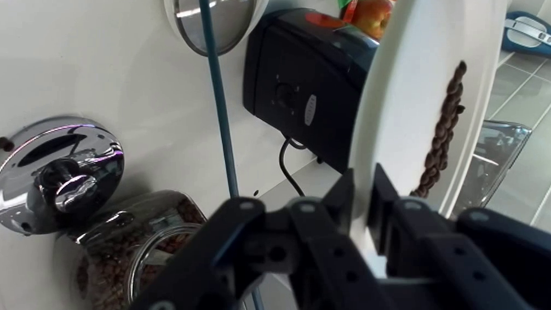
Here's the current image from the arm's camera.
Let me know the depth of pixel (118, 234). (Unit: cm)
roughly 41.3 cm
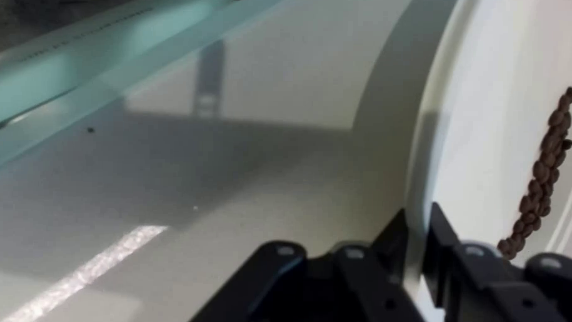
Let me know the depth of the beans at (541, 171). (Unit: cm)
roughly 26.4 cm
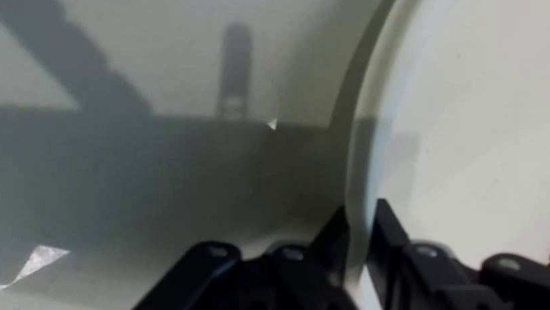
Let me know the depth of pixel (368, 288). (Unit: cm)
roughly 15.7 cm
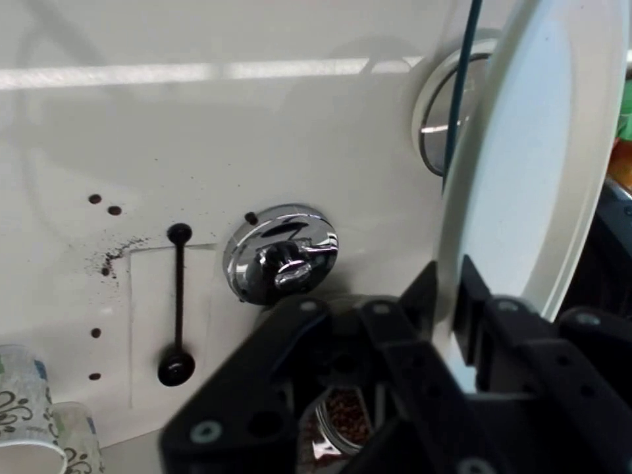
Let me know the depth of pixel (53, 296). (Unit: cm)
roughly 45.9 cm
